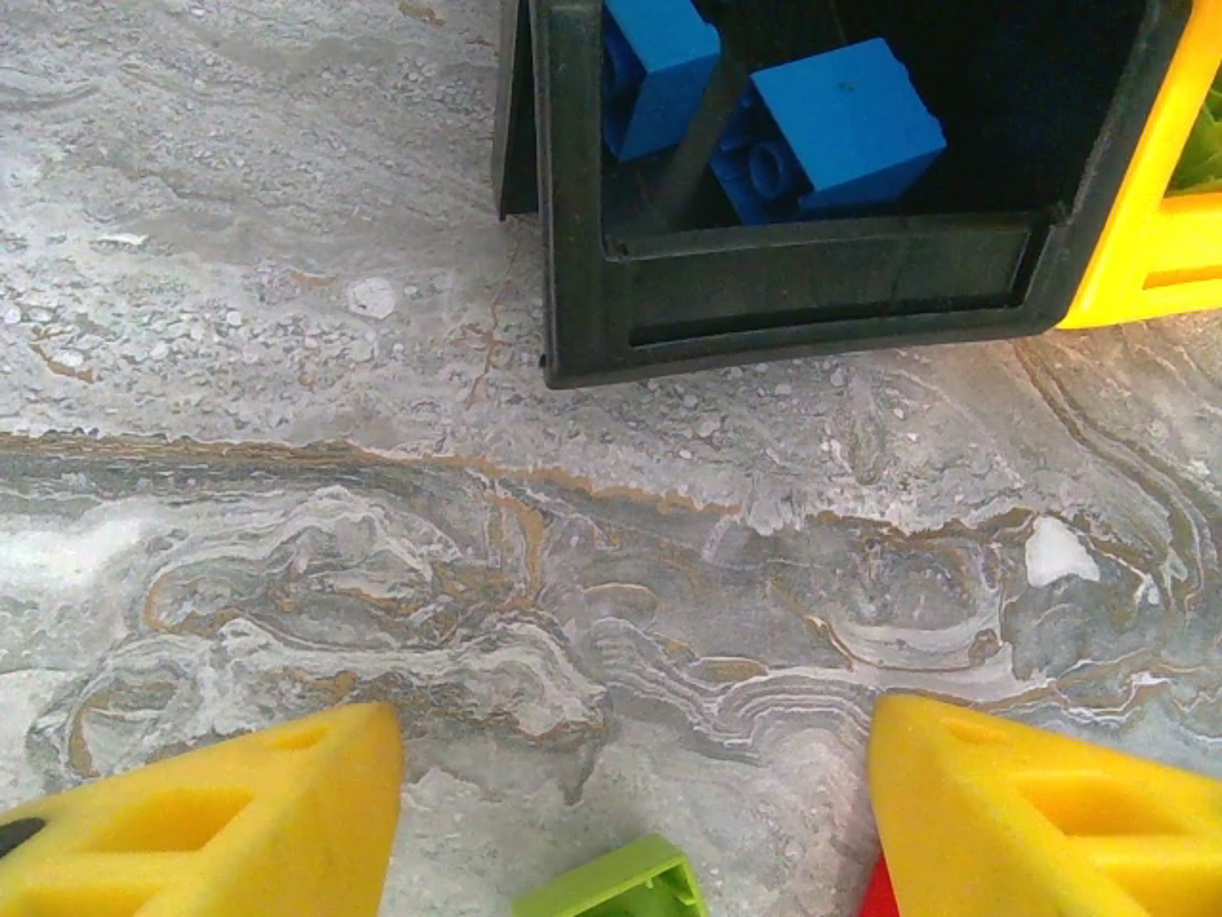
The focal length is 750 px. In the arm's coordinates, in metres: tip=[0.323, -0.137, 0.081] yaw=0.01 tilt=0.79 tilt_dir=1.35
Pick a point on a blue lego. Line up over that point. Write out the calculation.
Blue lego: at (833, 132)
Going straight down, the gripper lands at: (557, 727)
Offset right in the picture ≈ 0.053 m
Offset up in the picture ≈ 0.125 m
Picture right, in the arm's axes = (cos(yaw), sin(yaw)) = (cos(0.01), sin(0.01)) = (1.000, 0.010)
Picture up, in the arm's axes = (-sin(yaw), cos(yaw)) = (-0.010, 1.000)
Move = offset right * picture right + offset up * picture up = 0.053 * (1.000, 0.010) + 0.125 * (-0.010, 1.000) = (0.052, 0.126) m
Target = tip + move = (0.323, -0.137) + (0.052, 0.126) = (0.375, -0.011) m
Length of the move = sqrt(0.052^2 + 0.126^2) = 0.136 m
Lined up before moving (within 0.02 m)? 0.136 >= 0.02, so no
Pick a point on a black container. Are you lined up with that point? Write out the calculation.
Black container: at (1041, 86)
Going straight down, the gripper lands at: (557, 727)
Offset right in the picture ≈ 0.090 m
Offset up in the picture ≈ 0.127 m
Picture right, in the arm's axes = (cos(yaw), sin(yaw)) = (cos(0.01), sin(0.01)) = (1.000, 0.010)
Picture up, in the arm's axes = (-sin(yaw), cos(yaw)) = (-0.010, 1.000)
Move = offset right * picture right + offset up * picture up = 0.090 * (1.000, 0.010) + 0.127 * (-0.010, 1.000) = (0.089, 0.128) m
Target = tip + move = (0.323, -0.137) + (0.089, 0.128) = (0.412, -0.009) m
Length of the move = sqrt(0.089^2 + 0.128^2) = 0.156 m
Lined up (within 0.02 m)? 0.156 >= 0.02, so no
